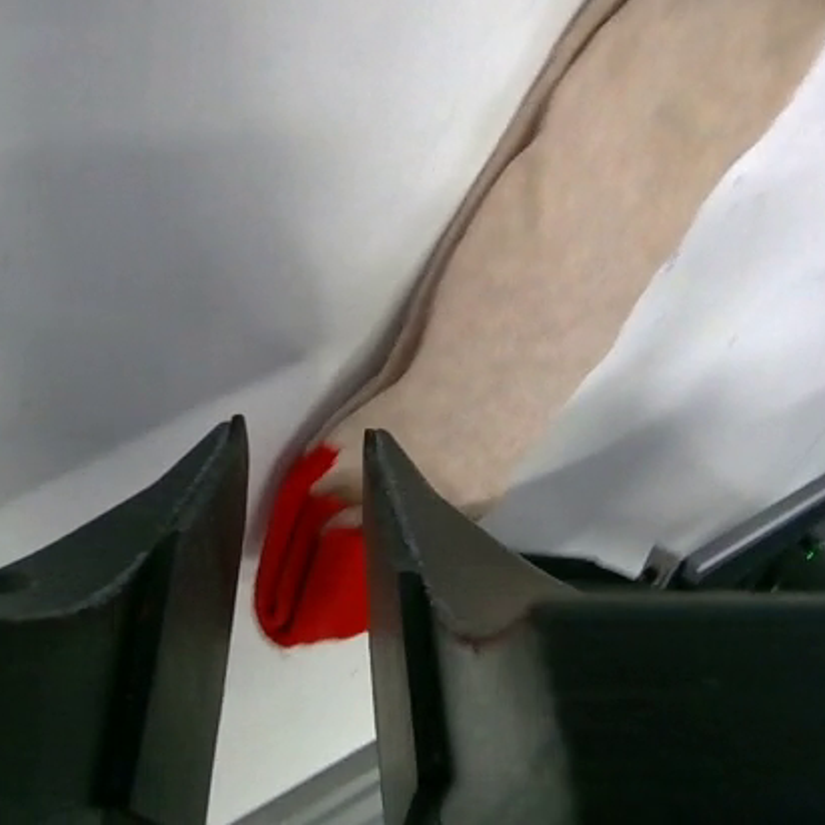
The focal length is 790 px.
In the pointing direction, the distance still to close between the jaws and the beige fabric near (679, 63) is 90 millimeters.
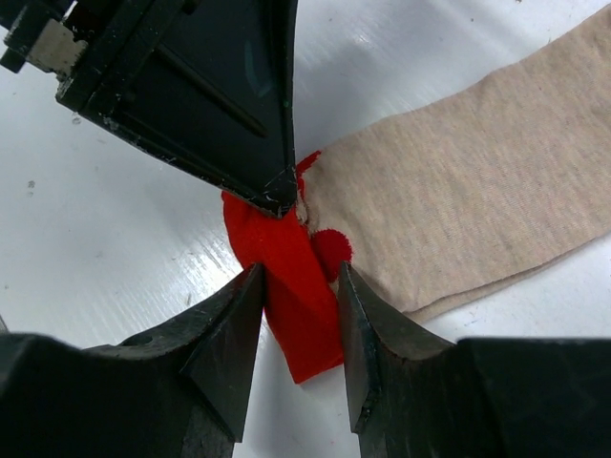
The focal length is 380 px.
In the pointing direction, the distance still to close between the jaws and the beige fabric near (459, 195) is 31 millimeters.
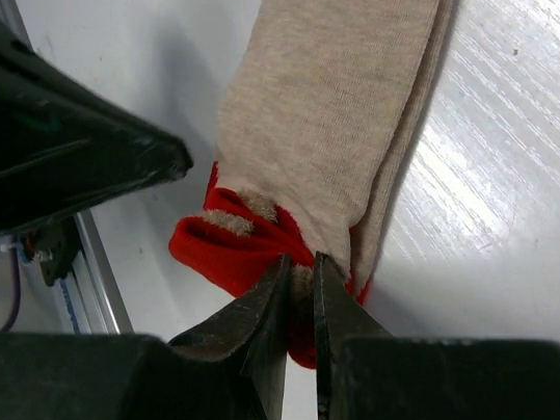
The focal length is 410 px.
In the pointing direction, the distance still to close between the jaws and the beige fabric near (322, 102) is 38 millimeters.
